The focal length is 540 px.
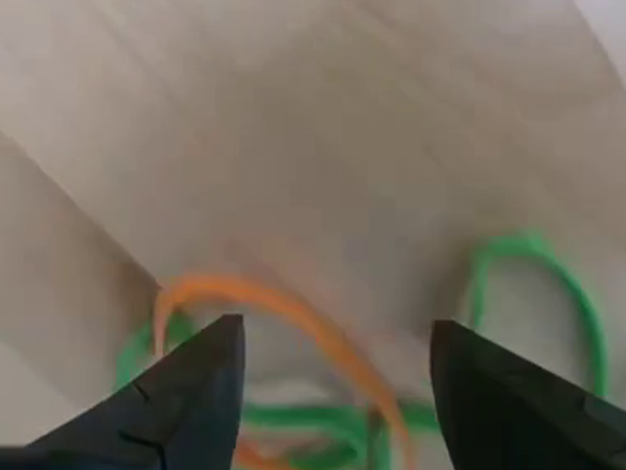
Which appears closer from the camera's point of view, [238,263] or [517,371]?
[517,371]

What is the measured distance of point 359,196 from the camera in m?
0.102

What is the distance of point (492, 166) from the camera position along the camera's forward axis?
0.096m

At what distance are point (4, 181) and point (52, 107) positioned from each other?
0.071ft

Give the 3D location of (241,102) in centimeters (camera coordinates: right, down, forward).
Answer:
(-1.3, -2.4, 9.7)

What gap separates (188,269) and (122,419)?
5.4 centimetres

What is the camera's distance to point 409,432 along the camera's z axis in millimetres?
125

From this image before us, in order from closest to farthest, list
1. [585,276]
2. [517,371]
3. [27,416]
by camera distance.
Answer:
1. [517,371]
2. [585,276]
3. [27,416]

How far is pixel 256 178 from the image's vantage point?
0.103 meters

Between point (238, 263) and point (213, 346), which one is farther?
point (238, 263)

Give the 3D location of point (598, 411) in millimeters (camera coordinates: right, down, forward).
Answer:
(37, 23, 70)

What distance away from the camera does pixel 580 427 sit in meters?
0.065

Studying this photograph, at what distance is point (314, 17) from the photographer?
8.9cm

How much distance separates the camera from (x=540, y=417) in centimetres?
6.9

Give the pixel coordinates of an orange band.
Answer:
[254,357]

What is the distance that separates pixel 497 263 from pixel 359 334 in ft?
0.104

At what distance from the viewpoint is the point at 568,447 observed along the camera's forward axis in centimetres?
6.3

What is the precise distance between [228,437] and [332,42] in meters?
0.068
